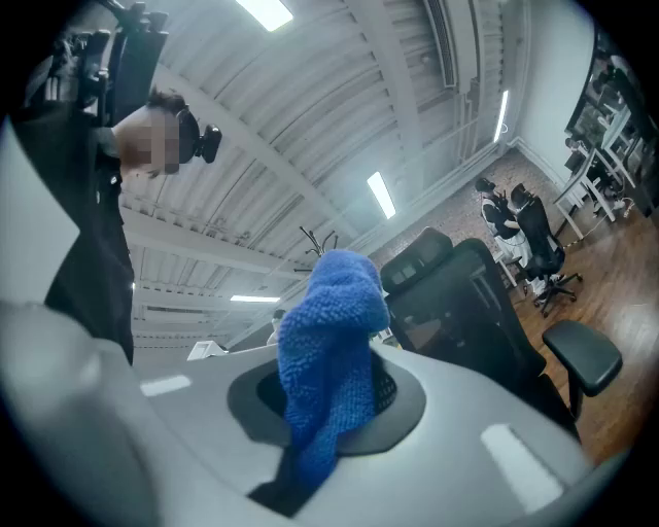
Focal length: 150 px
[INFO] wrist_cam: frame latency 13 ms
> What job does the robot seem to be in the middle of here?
Handling a blue cloth
> How do the surface at (434, 299) and the surface at (332, 215) compare, which is closer to the camera?
surface at (434, 299)
> Depth to the surface at (298, 204), please. Report lengths in cm. No need to be exact. Just the number.
222
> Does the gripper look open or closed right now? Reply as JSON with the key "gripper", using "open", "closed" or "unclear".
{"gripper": "unclear"}
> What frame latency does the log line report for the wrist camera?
13 ms
> So which is further, the surface at (458, 257) or the blue cloth near (324, 360)?
surface at (458, 257)
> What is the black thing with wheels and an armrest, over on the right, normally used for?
It is an office chair, used for sitting on, usually at a desk.
